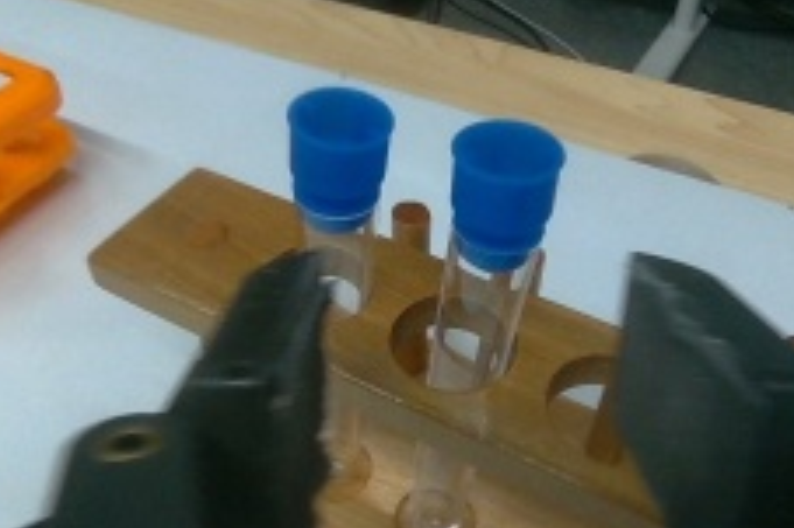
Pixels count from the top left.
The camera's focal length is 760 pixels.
1. Two claims: the test tube at 508,152 is to the left of the blue cap at 341,120, or the test tube at 508,152 is to the right of the blue cap at 341,120, from the camera's view. Which direction appears in the true claim: left or right?
right
2. Suppose the blue cap at 341,120 slid a tiny bit left within the picture. Would its on-screen distance from the test tube at 508,152 grow?
yes
